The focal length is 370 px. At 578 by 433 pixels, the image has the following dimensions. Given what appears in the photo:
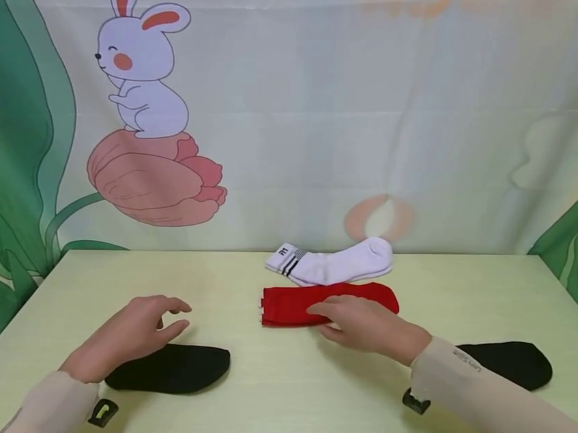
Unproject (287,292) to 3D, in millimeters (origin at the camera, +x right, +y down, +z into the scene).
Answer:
(-3, 151, 651)

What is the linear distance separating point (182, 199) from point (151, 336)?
294mm

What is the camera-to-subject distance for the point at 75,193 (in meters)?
0.677

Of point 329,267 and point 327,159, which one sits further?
point 329,267

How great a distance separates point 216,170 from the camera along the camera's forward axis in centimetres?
63.8

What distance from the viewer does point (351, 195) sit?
0.682 metres

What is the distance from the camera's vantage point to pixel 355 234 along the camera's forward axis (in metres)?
0.756

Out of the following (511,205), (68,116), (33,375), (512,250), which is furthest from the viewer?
(512,250)

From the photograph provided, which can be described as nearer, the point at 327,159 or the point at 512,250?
the point at 327,159

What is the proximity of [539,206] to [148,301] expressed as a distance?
706 mm

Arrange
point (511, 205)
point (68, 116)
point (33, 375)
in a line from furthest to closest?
1. point (511, 205)
2. point (68, 116)
3. point (33, 375)

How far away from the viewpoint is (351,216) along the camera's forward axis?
28.63 inches

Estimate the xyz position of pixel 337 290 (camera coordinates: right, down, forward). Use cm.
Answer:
(9.1, 15.4, 67.7)

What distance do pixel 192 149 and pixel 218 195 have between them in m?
0.109

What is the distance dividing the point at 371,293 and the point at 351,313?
0.665ft

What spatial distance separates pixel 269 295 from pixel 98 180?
1.235 ft

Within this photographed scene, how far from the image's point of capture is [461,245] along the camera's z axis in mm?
776

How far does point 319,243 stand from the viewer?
30.14 inches

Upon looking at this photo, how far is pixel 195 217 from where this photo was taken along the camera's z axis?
71.4 cm

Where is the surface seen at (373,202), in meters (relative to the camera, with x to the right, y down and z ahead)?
(0.164, -0.029, 0.702)

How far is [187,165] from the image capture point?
0.628 meters

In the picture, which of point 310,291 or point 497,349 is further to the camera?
point 310,291

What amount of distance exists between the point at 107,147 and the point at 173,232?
0.728 ft
